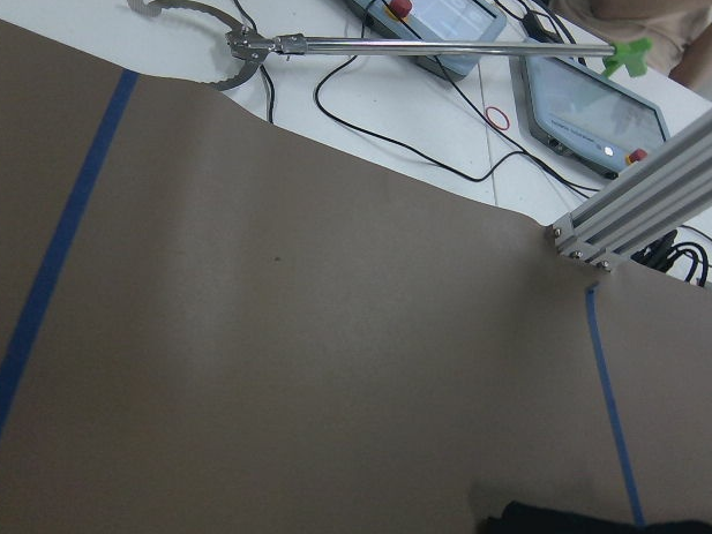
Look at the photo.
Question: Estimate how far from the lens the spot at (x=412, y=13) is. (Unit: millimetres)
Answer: 724mm.

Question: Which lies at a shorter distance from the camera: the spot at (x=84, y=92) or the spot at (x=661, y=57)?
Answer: The spot at (x=84, y=92).

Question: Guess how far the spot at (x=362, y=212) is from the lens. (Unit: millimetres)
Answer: 401mm.

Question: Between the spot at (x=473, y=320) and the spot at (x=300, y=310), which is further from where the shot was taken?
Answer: The spot at (x=473, y=320).

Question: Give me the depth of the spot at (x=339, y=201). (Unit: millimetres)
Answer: 396mm.

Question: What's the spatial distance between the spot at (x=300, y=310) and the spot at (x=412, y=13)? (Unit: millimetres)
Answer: 546mm.

